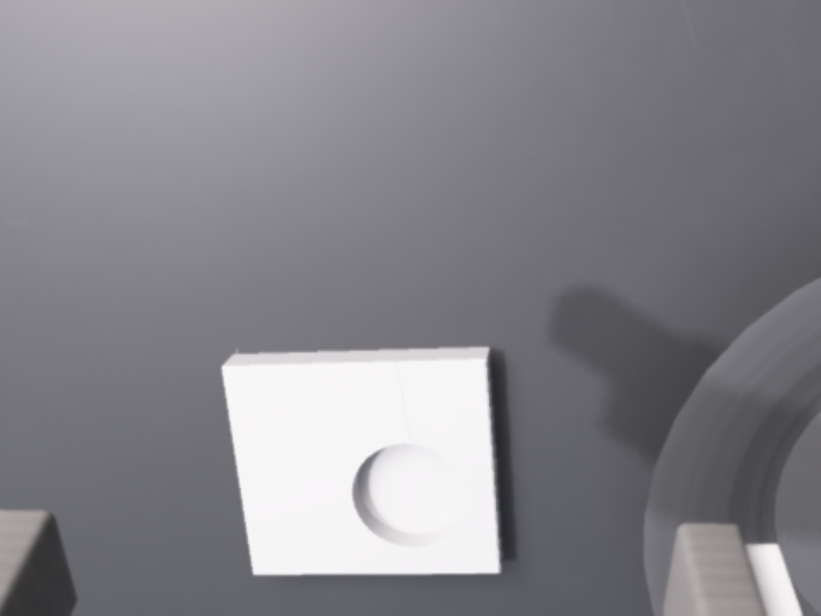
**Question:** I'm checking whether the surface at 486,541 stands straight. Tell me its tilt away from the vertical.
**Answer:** 89 deg

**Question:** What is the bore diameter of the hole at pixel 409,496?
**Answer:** 3cm

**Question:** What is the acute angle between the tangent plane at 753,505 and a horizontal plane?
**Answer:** 30 deg

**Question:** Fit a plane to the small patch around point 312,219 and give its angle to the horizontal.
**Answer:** 0 deg

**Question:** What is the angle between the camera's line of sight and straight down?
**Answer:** 20 deg

